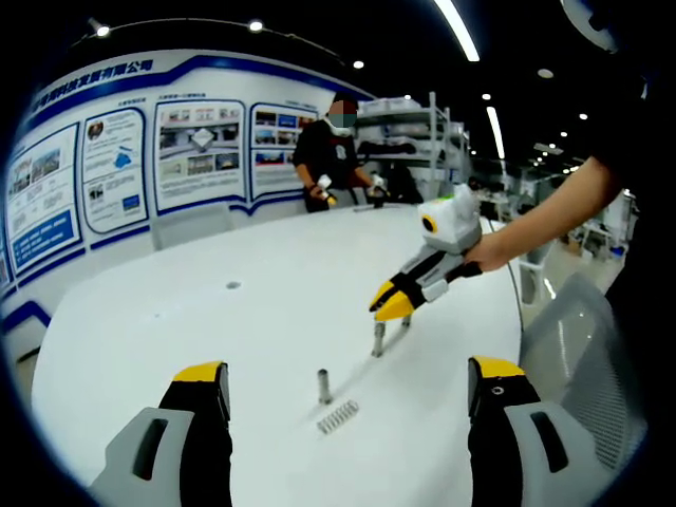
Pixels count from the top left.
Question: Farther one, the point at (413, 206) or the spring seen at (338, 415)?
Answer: It's the point at (413, 206).

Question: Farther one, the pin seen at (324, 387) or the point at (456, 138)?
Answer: It's the point at (456, 138).

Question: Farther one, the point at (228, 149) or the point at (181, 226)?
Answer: It's the point at (228, 149).

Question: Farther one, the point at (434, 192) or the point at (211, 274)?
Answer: It's the point at (434, 192).

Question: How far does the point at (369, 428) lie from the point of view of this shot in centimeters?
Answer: Looks like 19.8 centimeters.

